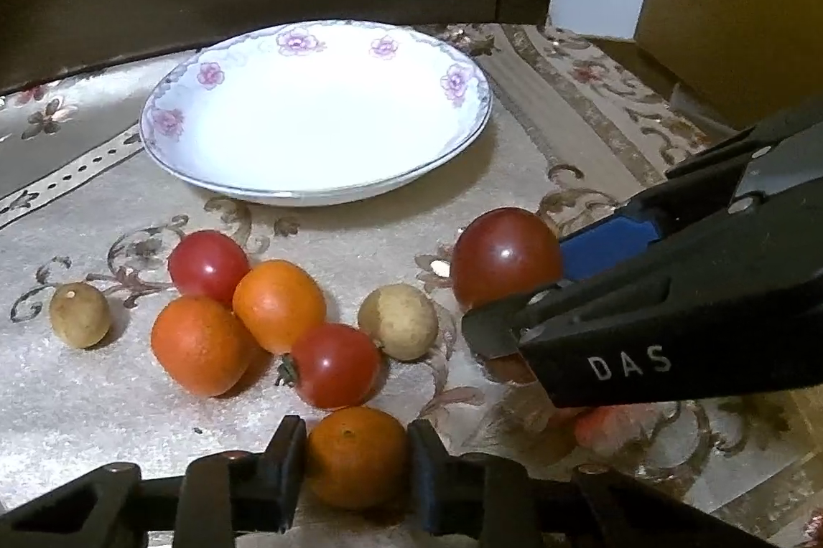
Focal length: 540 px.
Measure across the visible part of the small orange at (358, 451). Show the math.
Actual span: about 3.1 cm
Opposite edges: (356, 513), (360, 405)
Apparent span = sqrt((360 - 356)^2 + (513 - 405)^2) = 108 px
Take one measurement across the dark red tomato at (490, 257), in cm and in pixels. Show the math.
Actual span: about 3.9 cm
Opposite edges: (450, 269), (556, 238)
Apparent span = sqrt((556 - 450)^2 + (269 - 238)^2) = 110 px
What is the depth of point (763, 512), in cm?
14.3
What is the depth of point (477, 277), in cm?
17.9
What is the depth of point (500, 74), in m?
0.336
